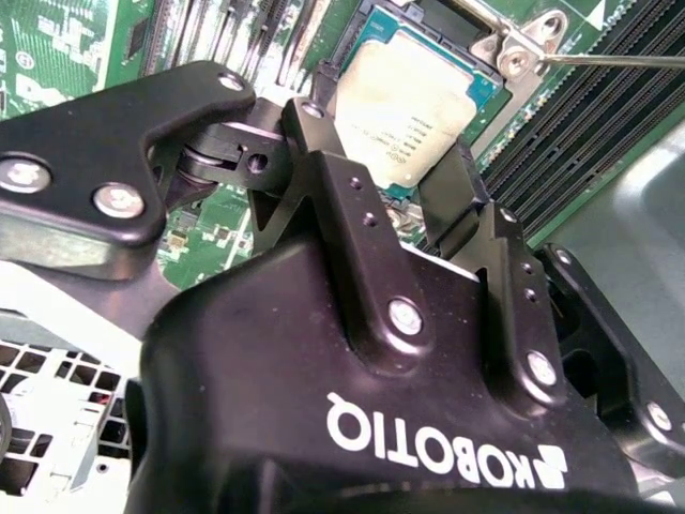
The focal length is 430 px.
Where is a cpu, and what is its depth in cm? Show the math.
Pixel: (412, 101)
Edge pixels: (346, 67), (451, 144)
Apparent size = sqrt((451 - 346)^2 + (144 - 67)^2) = 130 px
Physical size: about 4.2 cm
Depth = focal length * physical size / apparent size = 430 * 4.2 / 130 = 13.9 cm
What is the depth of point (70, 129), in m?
0.075
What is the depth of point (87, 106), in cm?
8.2
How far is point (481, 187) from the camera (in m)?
0.140
